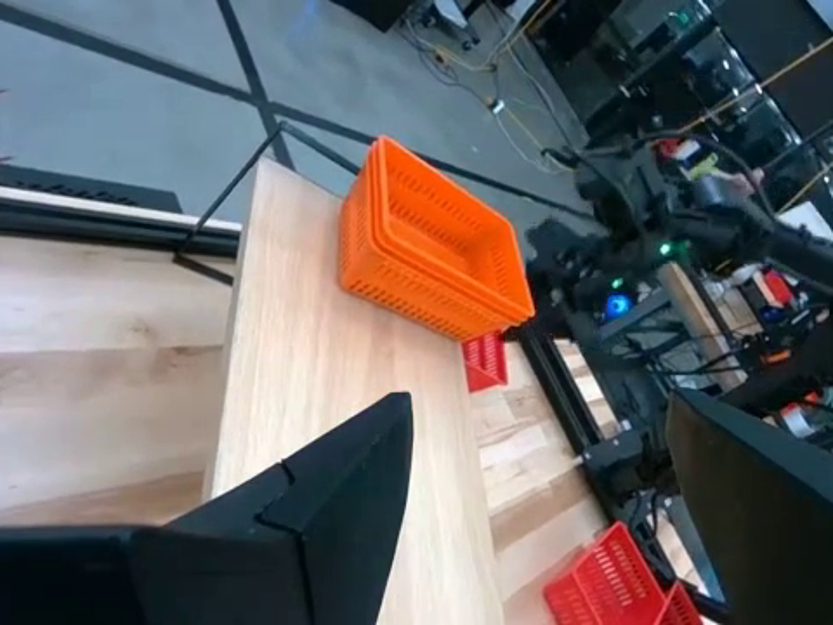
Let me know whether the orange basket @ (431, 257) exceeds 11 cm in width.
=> Yes
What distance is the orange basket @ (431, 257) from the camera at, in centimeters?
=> ~39.1 cm
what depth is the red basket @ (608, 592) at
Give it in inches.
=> ~26.6 in
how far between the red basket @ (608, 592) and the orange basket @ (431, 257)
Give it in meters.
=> ~0.504 m
